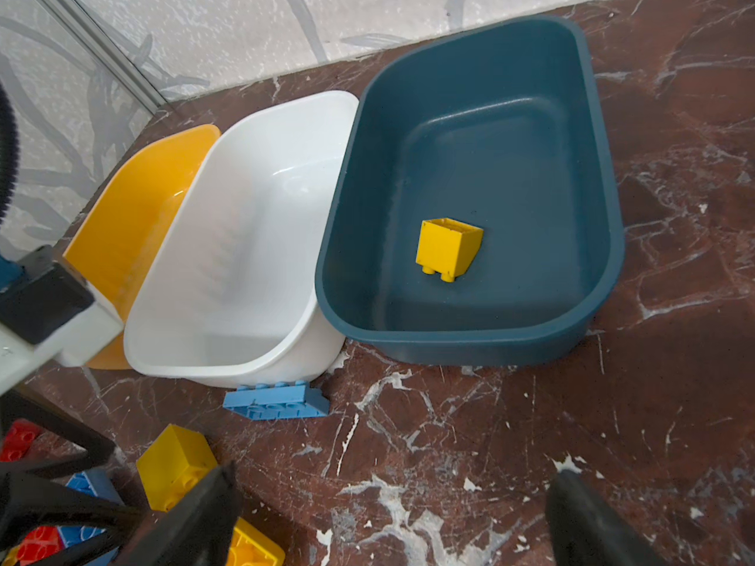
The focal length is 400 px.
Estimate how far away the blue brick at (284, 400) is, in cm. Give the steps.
Actual size ≈ 6.9 cm
Opposite edges: (223, 404), (327, 398)
Size in the image = √((327 − 223)² + (404 − 398)²) = 104 px
Depth = focal length × actual size ÷ size in the image = 400 × 6.9 ÷ 104 = 26.5 cm
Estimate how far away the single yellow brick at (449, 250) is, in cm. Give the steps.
Actual size ≈ 3.9 cm
Opposite edges: (418, 241), (474, 258)
Size in the image = √((474 − 418)² + (258 − 241)²) = 59 px
Depth = focal length × actual size ÷ size in the image = 400 × 3.9 ÷ 59 = 26.4 cm
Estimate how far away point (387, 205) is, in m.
0.321
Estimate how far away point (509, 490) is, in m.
0.203
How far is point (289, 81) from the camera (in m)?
0.555
